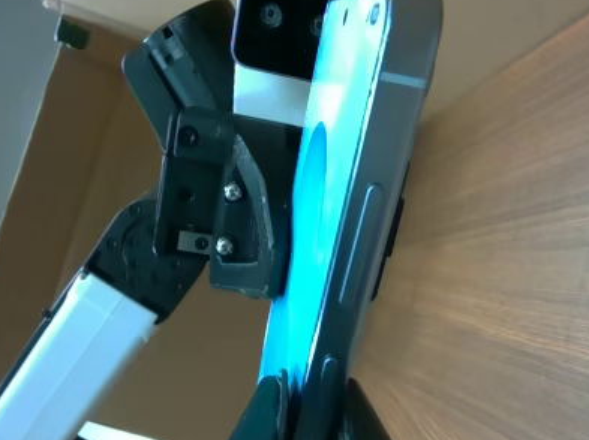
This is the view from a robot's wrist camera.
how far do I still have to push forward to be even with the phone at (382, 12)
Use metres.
0.010 m

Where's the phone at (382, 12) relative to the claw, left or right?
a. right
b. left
a. right

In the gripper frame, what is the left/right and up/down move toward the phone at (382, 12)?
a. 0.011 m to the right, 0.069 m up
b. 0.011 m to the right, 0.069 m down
a. 0.011 m to the right, 0.069 m up

